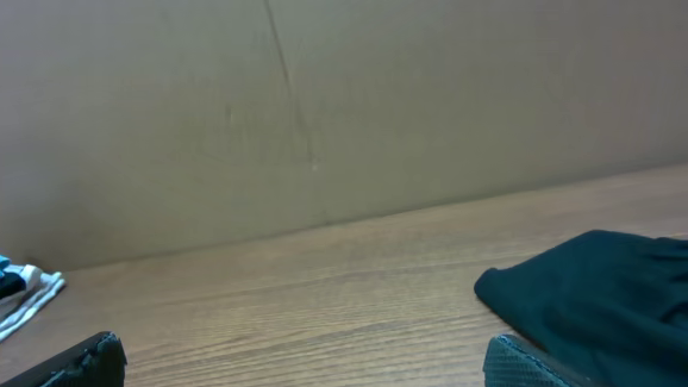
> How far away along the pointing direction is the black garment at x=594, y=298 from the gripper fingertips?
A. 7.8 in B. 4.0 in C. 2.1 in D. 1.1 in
A
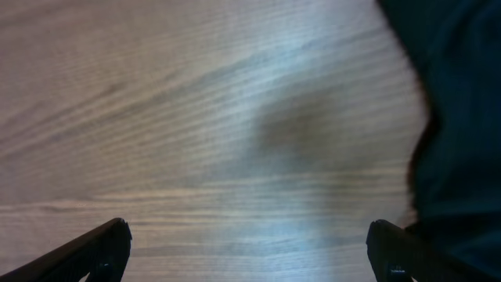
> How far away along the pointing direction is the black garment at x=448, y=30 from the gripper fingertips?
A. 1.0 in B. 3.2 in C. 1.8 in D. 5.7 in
D
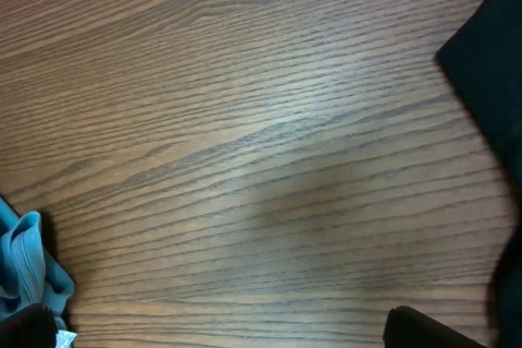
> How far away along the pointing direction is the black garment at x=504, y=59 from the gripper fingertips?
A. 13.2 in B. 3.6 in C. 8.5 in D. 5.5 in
D
